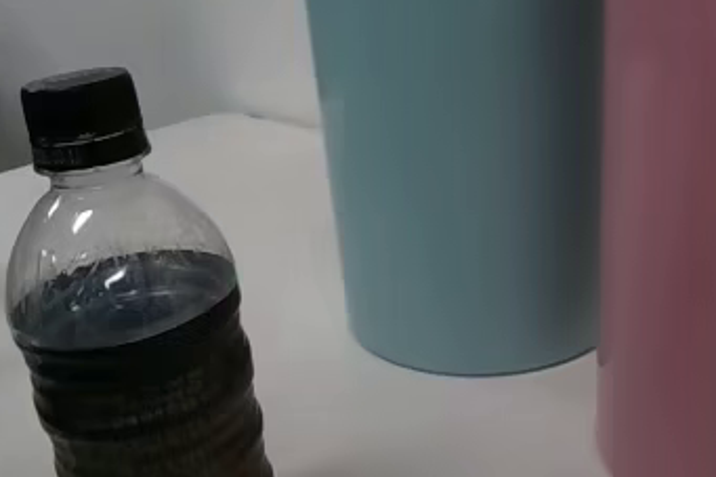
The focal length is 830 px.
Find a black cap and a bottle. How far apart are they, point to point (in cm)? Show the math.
Black cap: pixel (78, 120), depth ≈ 21.4 cm
Bottle: pixel (127, 320), depth ≈ 22.3 cm
Difference across the image ≈ 5.3 cm
Depth difference = 22.3 - 21.4 = 0.9 cm
Straight-line distance = √(difference across the image² + depth difference²) = √(5.3² + 0.9²) = 5.4 cm
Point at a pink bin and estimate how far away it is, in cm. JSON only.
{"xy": [708, 223], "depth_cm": 24.2}
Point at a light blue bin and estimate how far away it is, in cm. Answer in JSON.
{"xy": [458, 59], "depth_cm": 33.5}
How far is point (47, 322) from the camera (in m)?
0.225
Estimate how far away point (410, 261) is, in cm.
39.0
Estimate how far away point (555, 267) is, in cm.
38.4
